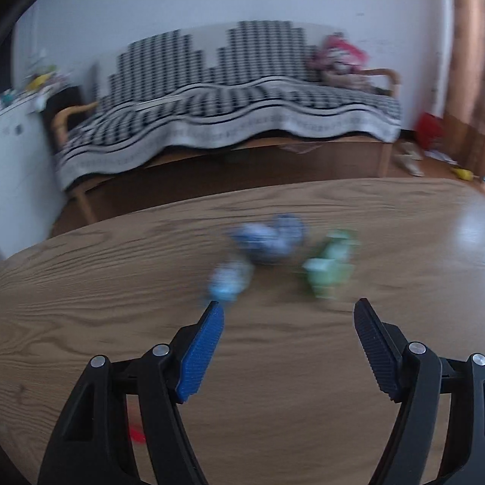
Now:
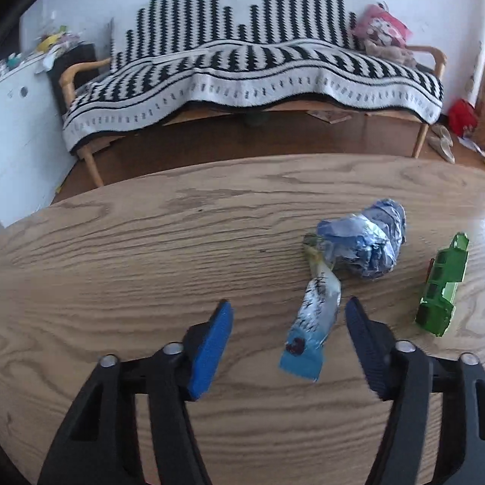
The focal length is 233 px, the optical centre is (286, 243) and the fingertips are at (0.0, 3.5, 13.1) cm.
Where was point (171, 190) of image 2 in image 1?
[154, 221]
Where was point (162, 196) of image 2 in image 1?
[148, 225]
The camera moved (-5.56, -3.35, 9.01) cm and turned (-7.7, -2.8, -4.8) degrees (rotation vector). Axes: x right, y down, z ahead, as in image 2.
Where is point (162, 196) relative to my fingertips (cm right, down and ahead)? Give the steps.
In image 1: (148, 225)
Lens distortion: too large to triangulate
Depth by eye ≈ 19.1 cm
Right of the camera ≈ -11.4 cm
Down from the camera ≈ -4.4 cm
Offset = (right, down, depth) − fingertips = (-11.4, -4.4, 19.1) − (0.0, 3.5, 13.1) = (-11.4, -7.9, 6.0) cm
Would closing now pinch that exact spot? no
